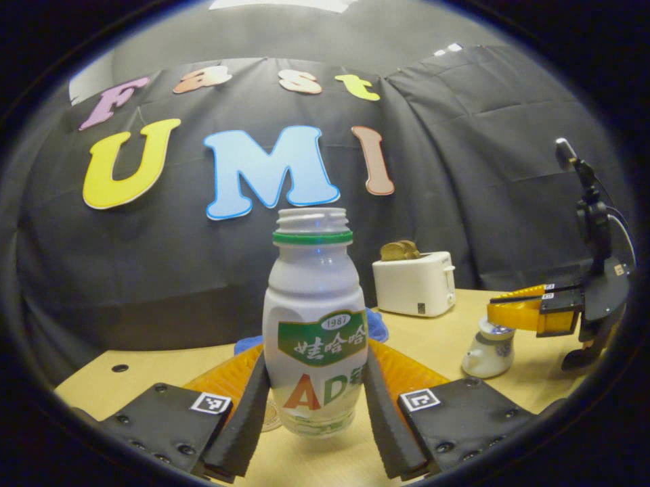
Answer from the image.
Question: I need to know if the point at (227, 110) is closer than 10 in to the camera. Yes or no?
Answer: No.

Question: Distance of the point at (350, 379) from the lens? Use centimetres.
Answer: 9.8 cm.

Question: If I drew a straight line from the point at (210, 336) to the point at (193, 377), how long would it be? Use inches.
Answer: 6.8 in.

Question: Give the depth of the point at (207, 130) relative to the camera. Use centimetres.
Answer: 51.1 cm.

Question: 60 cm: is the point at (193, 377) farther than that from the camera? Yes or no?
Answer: No.

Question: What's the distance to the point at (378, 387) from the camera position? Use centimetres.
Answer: 7.9 cm.

